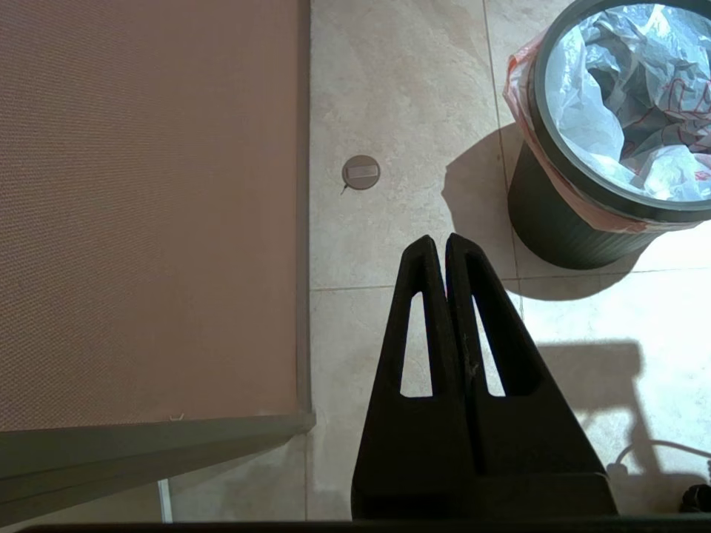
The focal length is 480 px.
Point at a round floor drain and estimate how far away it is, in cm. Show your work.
Pixel: (359, 171)
Opposite edges: (342, 172), (379, 172)
Size in the image = 379 − 342 = 37 px
Physical size ≈ 5.8 cm
Distance = focal length × physical size / size in the image = 480 × 5.8 / 37 = 75.2 cm
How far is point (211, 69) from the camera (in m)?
0.462
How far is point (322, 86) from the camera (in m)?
0.793
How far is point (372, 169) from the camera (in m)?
0.746
